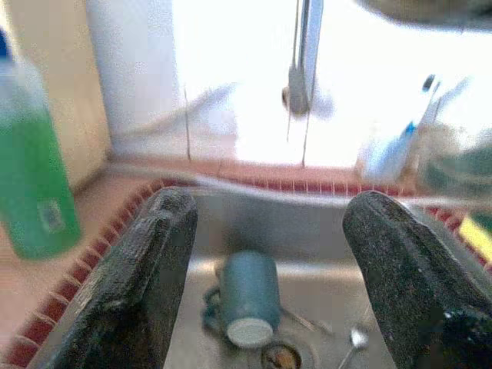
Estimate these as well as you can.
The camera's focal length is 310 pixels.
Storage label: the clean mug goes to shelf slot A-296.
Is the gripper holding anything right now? No, its two dark fingers are open with nothing between them.
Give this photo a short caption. Open gripper over a kitchen sink
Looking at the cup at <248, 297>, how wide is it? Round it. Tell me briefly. Around 4 inches, I'd say.
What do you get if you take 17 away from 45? Taking 17 away from 45 leaves 28.
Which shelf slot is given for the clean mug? Slot A-296
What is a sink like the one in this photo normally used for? It is normally used for washing dishes and hands.
